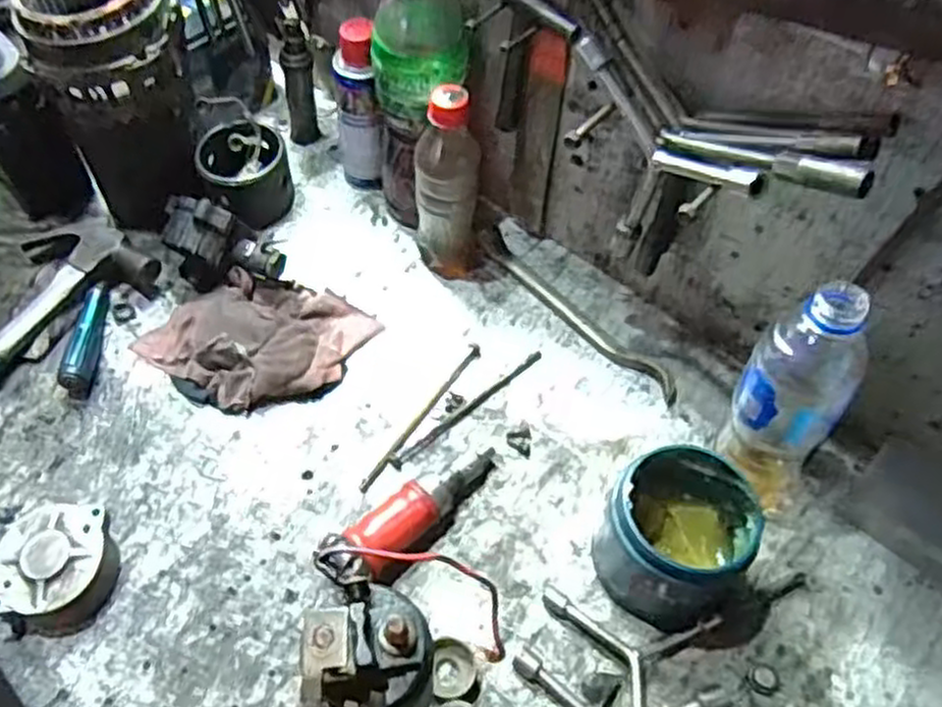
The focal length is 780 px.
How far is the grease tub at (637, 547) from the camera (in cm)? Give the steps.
Edge pixels: (719, 455), (638, 619)
Real size ≈ 12.3 cm
Apparent size = √((719 − 638)² + (619 − 455)²) = 183 px
Depth = focal length × real size ÷ apparent size = 780 × 12.3 ÷ 183 = 52.4 cm
